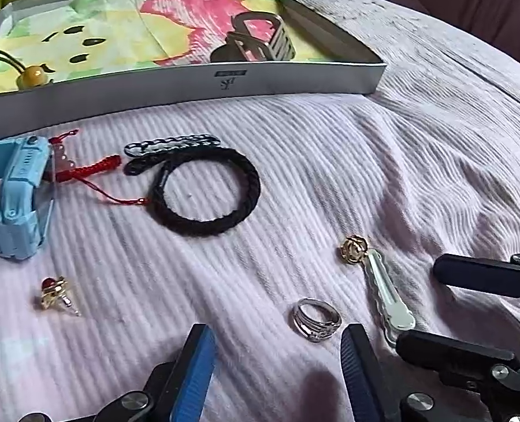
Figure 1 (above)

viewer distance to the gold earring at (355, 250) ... 17.2 cm.
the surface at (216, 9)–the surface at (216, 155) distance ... 28.6 cm.
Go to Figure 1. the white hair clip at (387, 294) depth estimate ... 15.6 cm.
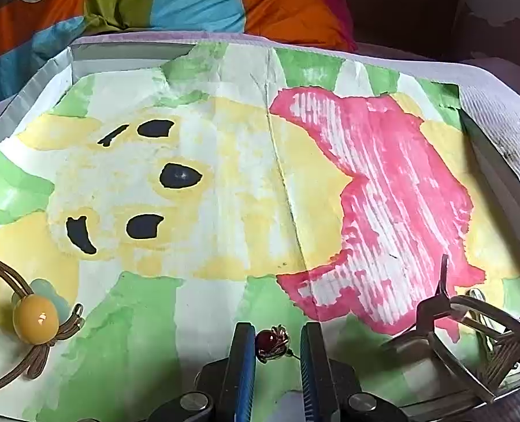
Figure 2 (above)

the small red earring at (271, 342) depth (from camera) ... 12.4 cm.
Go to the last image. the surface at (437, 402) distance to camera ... 12.5 cm.
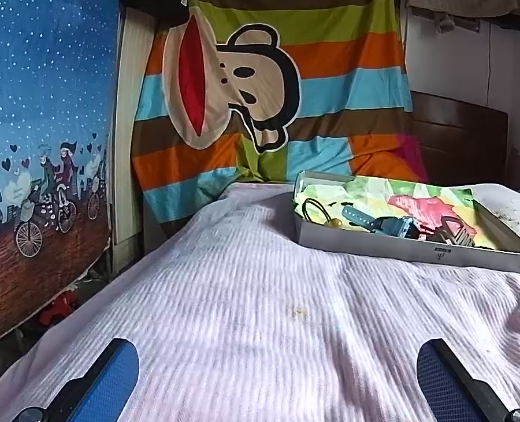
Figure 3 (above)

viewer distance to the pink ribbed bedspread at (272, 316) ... 24.9 cm.
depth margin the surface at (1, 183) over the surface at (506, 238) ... 16.7 cm.
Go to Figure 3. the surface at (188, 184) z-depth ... 142.3 cm.
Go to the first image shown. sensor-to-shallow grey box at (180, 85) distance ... 22.0 cm.
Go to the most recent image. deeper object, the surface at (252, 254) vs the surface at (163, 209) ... The surface at (163, 209).
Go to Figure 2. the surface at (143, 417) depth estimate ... 10.5 cm.
